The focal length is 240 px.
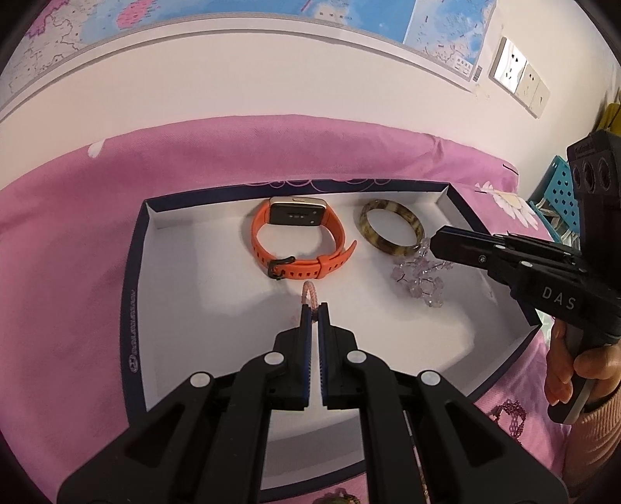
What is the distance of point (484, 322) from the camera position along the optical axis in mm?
164

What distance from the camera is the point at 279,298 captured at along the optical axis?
14.6cm

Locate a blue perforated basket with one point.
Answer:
(559,194)

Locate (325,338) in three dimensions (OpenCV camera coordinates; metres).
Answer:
(0.005, 0.035, 0.091)

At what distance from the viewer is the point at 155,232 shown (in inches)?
5.98

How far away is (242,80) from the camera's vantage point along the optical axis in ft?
0.599

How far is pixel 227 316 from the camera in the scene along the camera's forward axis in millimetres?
132

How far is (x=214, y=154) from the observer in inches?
8.38

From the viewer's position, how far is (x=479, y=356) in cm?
14.3

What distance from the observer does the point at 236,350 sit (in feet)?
0.398

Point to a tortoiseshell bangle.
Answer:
(390, 227)

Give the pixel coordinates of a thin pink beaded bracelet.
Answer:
(311, 293)

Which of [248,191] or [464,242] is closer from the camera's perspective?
[464,242]

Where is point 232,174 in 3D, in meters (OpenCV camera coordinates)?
(-0.085, -0.081, 0.234)

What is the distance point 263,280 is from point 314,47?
0.734ft

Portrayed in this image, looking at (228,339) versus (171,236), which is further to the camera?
(171,236)

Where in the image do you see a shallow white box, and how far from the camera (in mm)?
(202,271), 146 mm

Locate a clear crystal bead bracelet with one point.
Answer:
(421,277)

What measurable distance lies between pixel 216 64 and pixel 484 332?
1.125ft

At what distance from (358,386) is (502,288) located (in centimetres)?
20.5

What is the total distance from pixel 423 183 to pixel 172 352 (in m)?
0.257

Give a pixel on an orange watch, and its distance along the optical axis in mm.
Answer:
(299, 237), 180 mm

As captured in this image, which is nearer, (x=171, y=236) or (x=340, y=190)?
(x=171, y=236)
